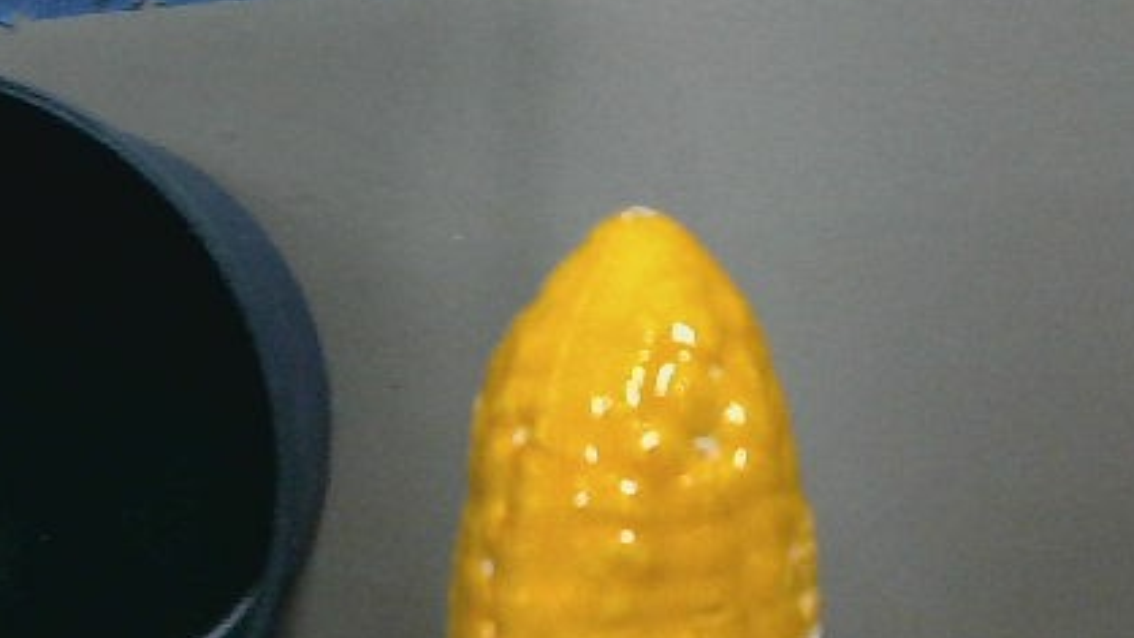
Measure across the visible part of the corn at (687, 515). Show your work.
True size ≈ 5.1 cm
Edges: (462, 515), (812, 515)
Size in pixels = 812 - 462 = 350 px
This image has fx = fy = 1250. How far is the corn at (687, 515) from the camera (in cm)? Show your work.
Depth = focal length * true size / size in pixels = 1250 * 5.1 / 350 = 18.2 cm
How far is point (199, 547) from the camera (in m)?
0.34
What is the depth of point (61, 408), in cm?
34.8
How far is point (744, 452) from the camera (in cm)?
17.6
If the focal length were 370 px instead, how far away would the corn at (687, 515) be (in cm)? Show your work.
Depth = focal length * true size / size in pixels = 370 * 5.1 / 350 = 5.4 cm
